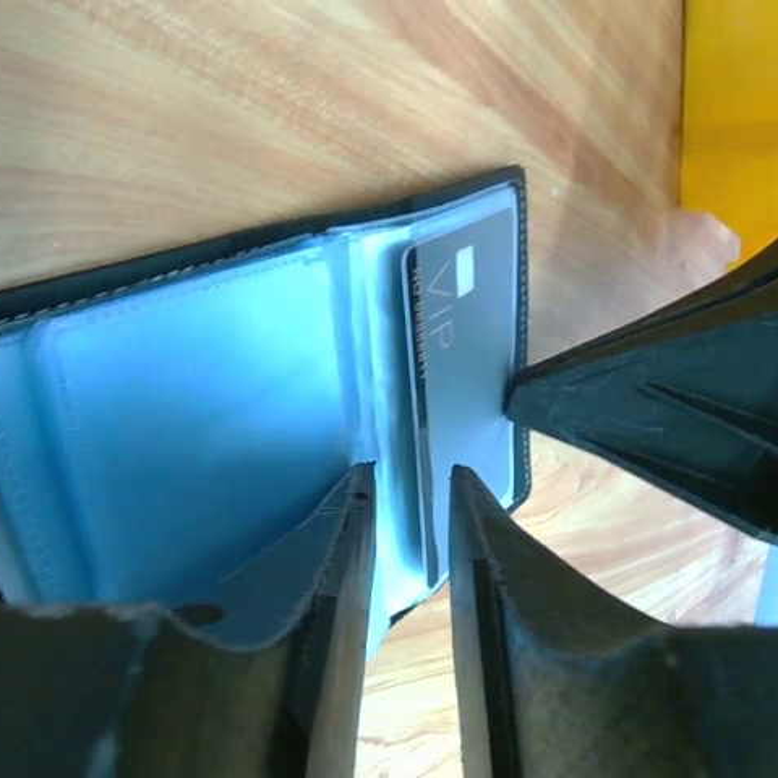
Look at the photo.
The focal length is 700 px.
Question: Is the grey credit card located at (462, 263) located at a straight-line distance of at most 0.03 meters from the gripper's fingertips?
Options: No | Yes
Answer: No

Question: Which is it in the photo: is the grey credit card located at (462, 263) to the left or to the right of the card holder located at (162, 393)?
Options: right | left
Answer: right

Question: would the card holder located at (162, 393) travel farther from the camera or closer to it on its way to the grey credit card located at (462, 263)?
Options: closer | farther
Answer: farther

